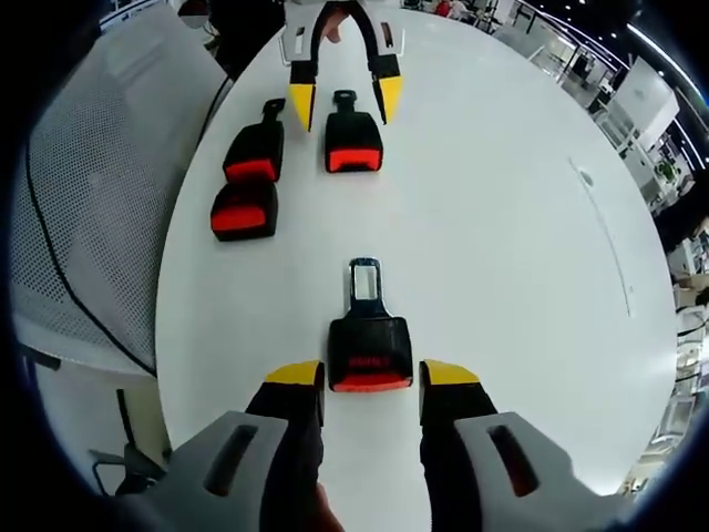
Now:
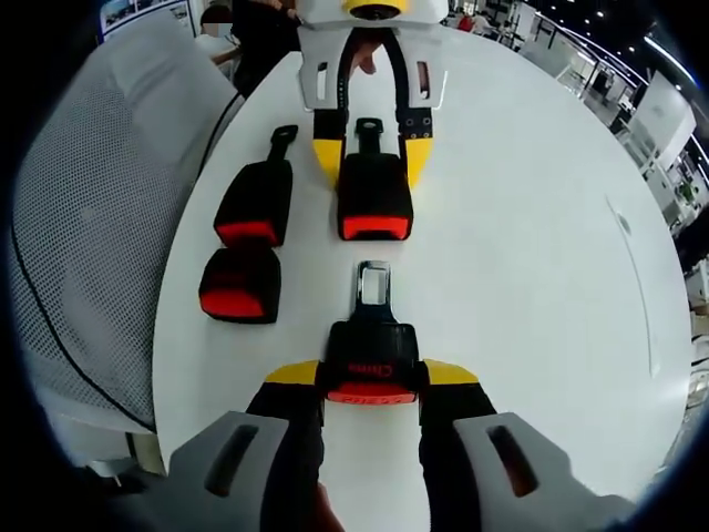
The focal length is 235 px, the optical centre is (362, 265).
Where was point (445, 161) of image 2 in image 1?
[412, 120]
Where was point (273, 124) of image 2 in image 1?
[264, 97]
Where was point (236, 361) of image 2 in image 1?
[238, 276]
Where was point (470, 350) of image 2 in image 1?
[440, 256]
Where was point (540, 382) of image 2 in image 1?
[512, 293]
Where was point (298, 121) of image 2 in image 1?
[285, 95]
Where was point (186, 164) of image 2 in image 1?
[187, 134]
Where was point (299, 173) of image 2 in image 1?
[289, 132]
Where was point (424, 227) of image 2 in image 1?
[394, 166]
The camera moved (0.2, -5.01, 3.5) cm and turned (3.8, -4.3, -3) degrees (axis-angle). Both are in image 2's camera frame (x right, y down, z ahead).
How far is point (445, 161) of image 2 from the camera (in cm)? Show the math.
Same point in image 1: (412, 120)
Lens distortion: too large to triangulate
Depth by eye ~ 21.7 cm
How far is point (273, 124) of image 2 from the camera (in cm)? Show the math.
Same point in image 1: (264, 97)
Lens distortion: too large to triangulate
Depth by eye ~ 23.7 cm
